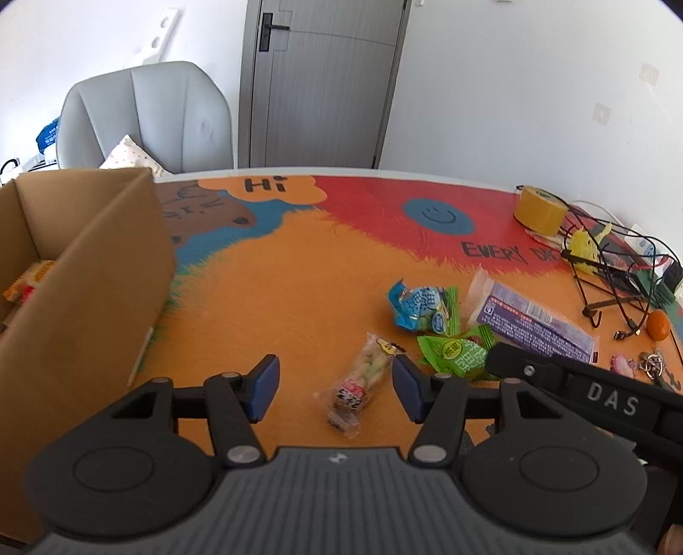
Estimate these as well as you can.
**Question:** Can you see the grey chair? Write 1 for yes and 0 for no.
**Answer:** 1

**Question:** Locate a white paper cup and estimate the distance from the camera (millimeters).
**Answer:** The camera can't see the white paper cup from here.

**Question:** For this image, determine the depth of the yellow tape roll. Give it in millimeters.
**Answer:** Along the camera's viewing axis, the yellow tape roll is 373 millimetres out.

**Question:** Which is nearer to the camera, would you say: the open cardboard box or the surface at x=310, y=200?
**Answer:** In the depth comparison of the open cardboard box and the surface at x=310, y=200, the closer one is the open cardboard box.

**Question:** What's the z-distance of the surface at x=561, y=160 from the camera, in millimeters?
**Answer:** The distance from the camera to the surface at x=561, y=160 is 659 millimetres.

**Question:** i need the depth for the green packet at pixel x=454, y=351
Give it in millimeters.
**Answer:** The green packet at pixel x=454, y=351 is at a depth of 177 millimetres.

